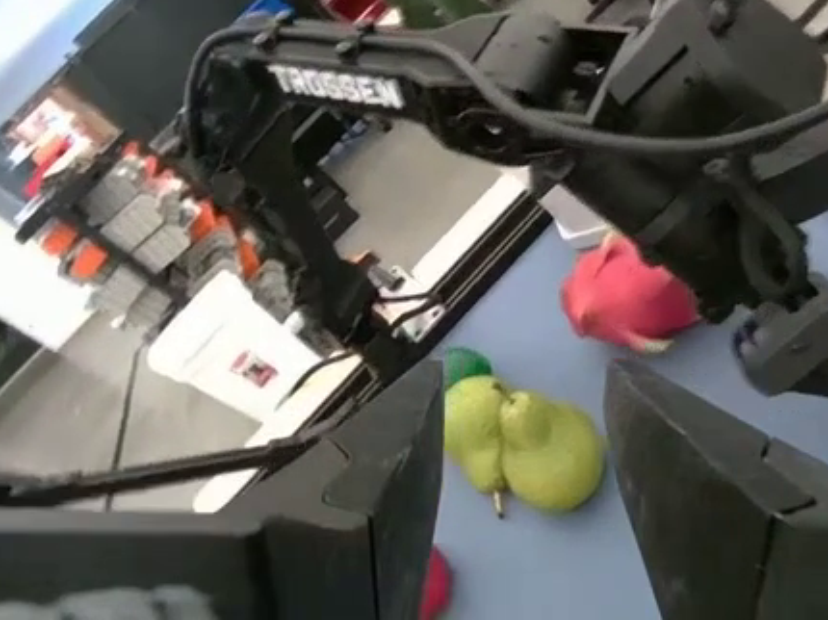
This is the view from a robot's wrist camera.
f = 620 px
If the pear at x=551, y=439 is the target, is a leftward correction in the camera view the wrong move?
Yes.

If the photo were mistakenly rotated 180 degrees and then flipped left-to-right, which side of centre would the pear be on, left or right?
Right.

